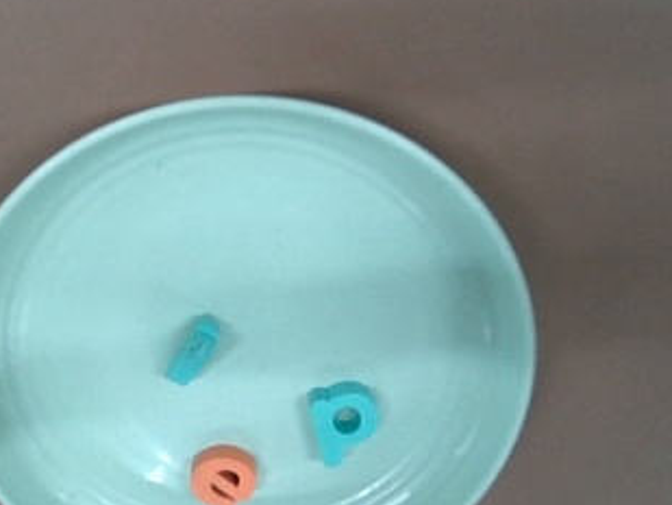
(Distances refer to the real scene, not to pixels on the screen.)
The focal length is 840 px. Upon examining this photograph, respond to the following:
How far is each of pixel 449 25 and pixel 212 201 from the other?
0.094 metres

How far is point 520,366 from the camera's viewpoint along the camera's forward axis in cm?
29.3

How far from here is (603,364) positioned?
323 mm

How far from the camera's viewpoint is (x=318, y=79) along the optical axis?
0.273 metres

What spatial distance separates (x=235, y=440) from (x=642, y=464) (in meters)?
0.162

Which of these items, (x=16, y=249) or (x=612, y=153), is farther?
(x=612, y=153)

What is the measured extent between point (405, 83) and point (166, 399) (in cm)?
14.1

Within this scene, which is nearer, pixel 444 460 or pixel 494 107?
pixel 494 107

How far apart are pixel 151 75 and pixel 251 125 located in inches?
1.43

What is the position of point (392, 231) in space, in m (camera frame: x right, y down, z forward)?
(0.019, -0.007, 0.291)

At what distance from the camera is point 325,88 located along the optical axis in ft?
0.900

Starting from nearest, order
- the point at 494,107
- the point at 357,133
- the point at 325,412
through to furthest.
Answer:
the point at 357,133 → the point at 494,107 → the point at 325,412

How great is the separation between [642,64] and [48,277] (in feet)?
0.683

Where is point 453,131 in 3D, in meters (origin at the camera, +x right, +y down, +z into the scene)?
(0.038, -0.040, 0.284)

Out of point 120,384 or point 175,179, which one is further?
point 120,384

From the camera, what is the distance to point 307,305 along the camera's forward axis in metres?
0.299

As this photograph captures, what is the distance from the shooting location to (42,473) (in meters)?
0.302

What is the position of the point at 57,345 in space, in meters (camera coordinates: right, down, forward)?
(-0.100, 0.033, 0.293)

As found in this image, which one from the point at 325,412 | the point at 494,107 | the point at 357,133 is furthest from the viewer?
the point at 325,412

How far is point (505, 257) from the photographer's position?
0.274 metres

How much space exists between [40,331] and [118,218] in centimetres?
5.1

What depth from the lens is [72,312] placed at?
11.40 inches

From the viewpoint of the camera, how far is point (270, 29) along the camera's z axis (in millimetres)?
266
